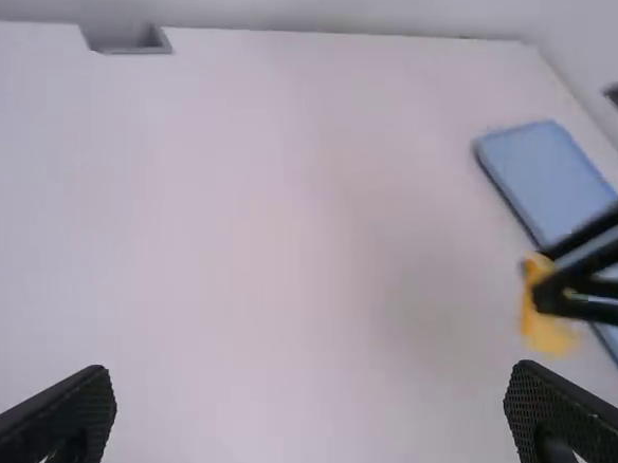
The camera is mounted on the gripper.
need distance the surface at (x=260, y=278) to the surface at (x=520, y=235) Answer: 13.7 in
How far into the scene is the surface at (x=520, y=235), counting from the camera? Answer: 19.2 in
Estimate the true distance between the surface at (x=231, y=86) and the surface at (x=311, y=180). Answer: 4.4 in
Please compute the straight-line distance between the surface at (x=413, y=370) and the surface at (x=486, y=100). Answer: 18.3 in
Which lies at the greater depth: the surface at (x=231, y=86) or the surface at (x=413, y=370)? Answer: the surface at (x=231, y=86)
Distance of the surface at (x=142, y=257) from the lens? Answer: 10.2 in
